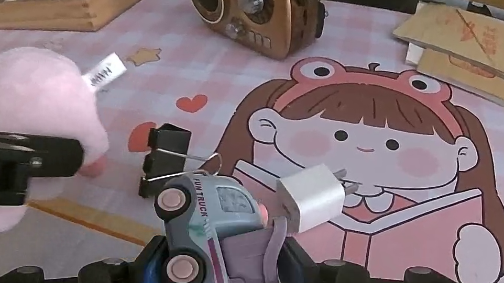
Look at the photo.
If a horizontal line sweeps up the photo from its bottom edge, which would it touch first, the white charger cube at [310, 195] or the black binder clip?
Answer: the white charger cube
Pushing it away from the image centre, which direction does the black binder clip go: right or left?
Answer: left
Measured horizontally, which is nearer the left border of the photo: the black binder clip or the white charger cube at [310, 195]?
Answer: the black binder clip
